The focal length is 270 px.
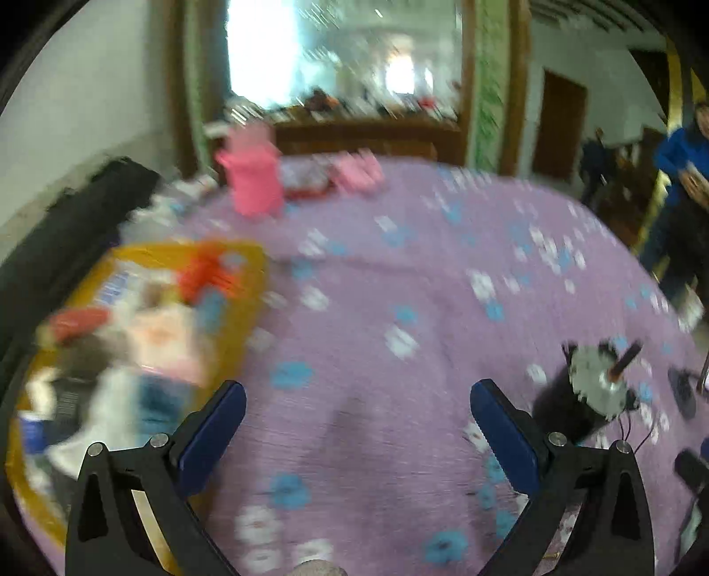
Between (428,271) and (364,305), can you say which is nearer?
(364,305)

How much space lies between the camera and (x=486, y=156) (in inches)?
42.93

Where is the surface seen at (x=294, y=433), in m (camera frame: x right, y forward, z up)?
(-0.040, 0.155, -0.082)

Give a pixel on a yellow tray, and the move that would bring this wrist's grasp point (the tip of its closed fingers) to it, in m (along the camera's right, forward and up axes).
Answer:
(248,283), offset (-0.086, 0.073, 0.050)

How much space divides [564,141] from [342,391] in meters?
5.06

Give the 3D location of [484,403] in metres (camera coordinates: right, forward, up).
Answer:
(0.049, 0.093, -0.039)

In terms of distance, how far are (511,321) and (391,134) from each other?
101.7 cm

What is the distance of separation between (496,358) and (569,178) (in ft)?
16.67

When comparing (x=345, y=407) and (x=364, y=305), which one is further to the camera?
(x=364, y=305)

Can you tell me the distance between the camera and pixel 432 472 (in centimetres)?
13.6

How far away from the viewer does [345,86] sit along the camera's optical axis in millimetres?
980

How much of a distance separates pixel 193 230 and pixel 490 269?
42.0cm

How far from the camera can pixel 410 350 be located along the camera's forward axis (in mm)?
204

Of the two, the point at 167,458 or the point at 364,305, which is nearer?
the point at 167,458

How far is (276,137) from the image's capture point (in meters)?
1.01

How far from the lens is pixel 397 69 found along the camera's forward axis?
902 mm

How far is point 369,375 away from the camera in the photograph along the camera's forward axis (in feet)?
0.62

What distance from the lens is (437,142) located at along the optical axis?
0.96m
